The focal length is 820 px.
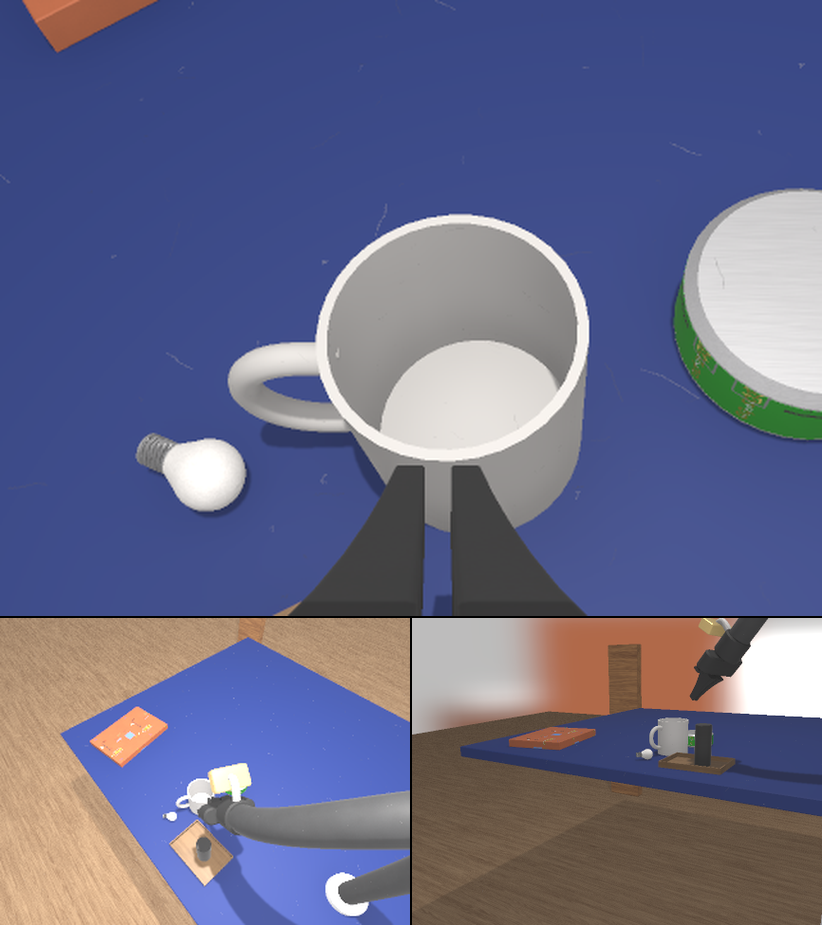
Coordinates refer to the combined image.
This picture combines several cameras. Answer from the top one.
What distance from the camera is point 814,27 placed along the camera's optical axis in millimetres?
359

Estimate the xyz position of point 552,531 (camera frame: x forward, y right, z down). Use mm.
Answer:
(274, 48, 75)

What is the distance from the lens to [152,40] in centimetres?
42.0

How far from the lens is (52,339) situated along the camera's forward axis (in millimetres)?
343

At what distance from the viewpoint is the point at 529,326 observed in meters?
0.28

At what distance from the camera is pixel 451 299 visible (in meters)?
0.28

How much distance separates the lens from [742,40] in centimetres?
36.2

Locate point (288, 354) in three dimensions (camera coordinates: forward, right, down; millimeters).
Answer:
(238, -35, 14)

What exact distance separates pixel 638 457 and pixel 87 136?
0.29m

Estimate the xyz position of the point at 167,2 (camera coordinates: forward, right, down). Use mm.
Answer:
(432, -127, -159)

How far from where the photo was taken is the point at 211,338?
331 millimetres

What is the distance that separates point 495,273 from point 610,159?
0.370 ft

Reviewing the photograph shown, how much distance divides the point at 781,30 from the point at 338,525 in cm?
28.9

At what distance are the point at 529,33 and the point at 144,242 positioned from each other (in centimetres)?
20.0

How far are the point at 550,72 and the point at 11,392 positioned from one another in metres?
0.27

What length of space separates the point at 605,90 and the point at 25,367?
27.2 cm

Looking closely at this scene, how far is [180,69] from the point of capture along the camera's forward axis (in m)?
0.41

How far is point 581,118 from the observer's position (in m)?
0.35
